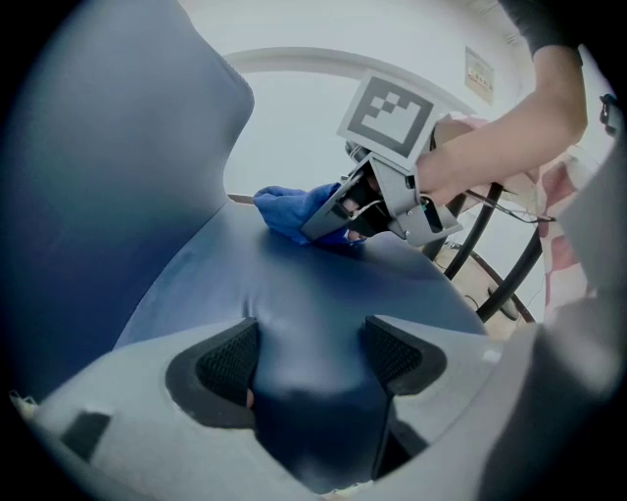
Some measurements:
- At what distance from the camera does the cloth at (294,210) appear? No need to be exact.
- about 17 centimetres
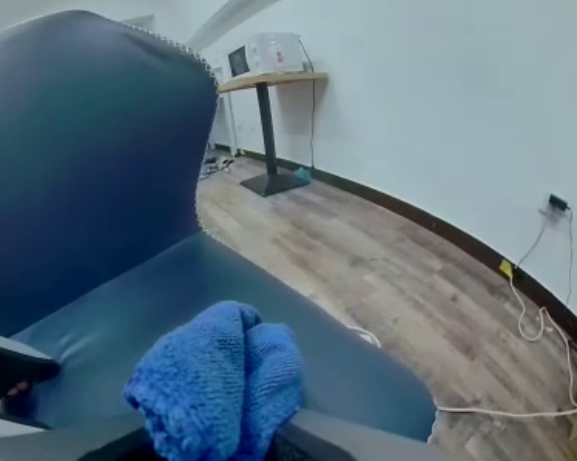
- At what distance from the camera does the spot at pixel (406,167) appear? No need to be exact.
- about 126 centimetres
